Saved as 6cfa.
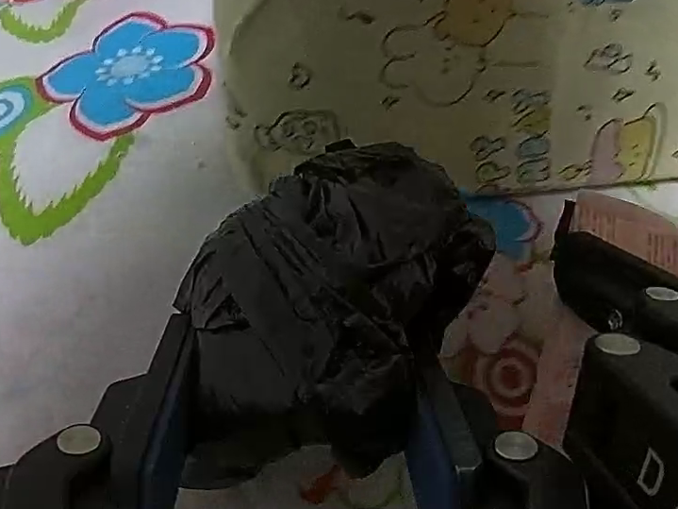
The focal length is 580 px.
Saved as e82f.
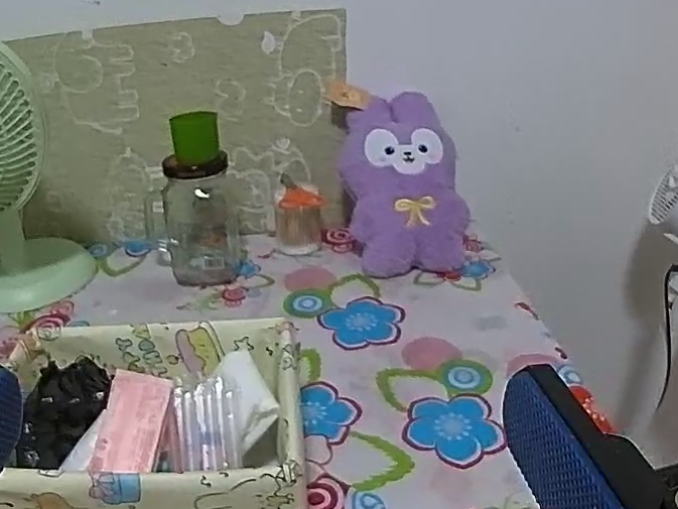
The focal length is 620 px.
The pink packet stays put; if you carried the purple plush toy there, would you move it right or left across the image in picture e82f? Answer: left
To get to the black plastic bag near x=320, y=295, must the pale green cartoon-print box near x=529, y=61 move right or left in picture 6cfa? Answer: left
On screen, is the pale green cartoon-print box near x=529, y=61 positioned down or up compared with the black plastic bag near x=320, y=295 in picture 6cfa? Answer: up
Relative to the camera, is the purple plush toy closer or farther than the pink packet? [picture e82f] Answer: farther
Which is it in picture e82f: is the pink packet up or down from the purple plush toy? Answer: down
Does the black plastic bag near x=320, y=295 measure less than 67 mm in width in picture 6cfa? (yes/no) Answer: Yes.
